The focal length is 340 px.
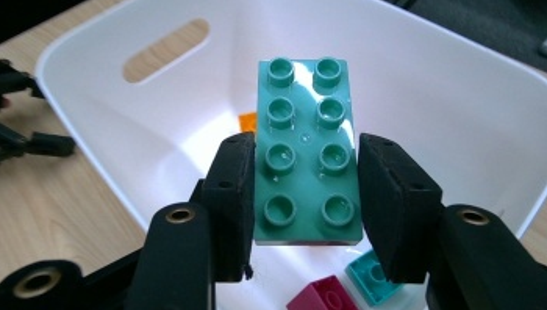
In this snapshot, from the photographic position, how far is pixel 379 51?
230mm

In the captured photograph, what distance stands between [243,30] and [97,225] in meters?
0.219

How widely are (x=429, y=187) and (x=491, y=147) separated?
0.526 feet

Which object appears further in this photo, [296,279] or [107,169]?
[296,279]

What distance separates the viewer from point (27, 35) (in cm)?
48.6

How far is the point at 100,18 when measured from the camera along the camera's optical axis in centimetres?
22.8

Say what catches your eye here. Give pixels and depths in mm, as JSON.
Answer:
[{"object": "open white bin", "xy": [497, 80], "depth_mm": 180}, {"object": "long two-by-four studded brick", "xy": [308, 150], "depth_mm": 119}]

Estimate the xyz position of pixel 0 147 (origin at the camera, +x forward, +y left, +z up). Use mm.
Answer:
(298, 239, 6)

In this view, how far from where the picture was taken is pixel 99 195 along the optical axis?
1.067 feet

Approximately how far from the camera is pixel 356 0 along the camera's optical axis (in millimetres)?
219

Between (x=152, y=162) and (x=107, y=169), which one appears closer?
(x=107, y=169)

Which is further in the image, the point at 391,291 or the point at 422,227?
the point at 391,291

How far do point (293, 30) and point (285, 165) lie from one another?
197 millimetres

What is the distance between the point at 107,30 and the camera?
0.769 ft

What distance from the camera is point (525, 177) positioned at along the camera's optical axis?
172mm

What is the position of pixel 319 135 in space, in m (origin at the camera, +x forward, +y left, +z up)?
(0.123, -0.017, 0.007)

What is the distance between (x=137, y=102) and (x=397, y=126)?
0.211 metres

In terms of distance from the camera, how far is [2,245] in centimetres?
30.5
